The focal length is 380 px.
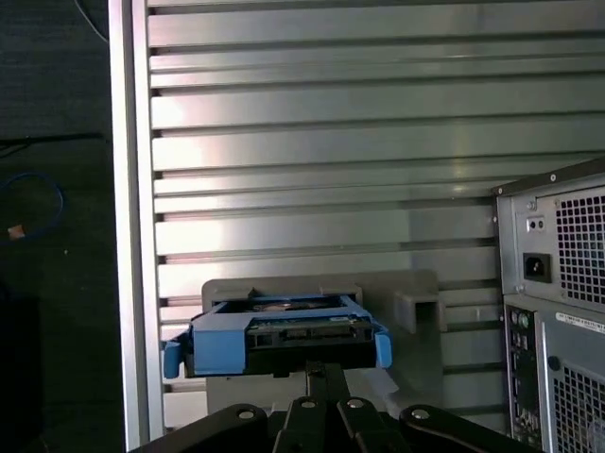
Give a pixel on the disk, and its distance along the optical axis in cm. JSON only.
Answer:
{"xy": [278, 335], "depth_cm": 19.5}

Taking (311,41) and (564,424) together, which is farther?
(311,41)

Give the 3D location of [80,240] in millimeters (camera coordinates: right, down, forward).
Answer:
(-698, 28, 1166)

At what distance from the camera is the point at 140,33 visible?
0.354 m

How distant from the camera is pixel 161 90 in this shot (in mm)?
355

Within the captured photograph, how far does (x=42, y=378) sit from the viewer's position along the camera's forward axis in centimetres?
113.8

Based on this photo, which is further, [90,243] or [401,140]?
[90,243]

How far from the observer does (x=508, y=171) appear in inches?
14.16

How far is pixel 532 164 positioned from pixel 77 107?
130.0 cm

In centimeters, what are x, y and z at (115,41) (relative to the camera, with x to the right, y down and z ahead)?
(-17.9, -18.1, 35.4)

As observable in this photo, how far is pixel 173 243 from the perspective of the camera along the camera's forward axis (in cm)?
35.0

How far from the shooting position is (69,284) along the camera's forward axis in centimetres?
115.8

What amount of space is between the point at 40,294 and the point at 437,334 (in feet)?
4.088

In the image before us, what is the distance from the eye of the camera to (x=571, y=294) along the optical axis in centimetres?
28.2

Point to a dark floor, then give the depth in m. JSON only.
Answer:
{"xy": [56, 236], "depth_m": 1.165}

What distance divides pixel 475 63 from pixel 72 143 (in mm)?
1225

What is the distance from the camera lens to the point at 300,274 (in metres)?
0.350

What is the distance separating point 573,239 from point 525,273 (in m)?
0.059

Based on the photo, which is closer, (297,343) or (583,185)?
(297,343)
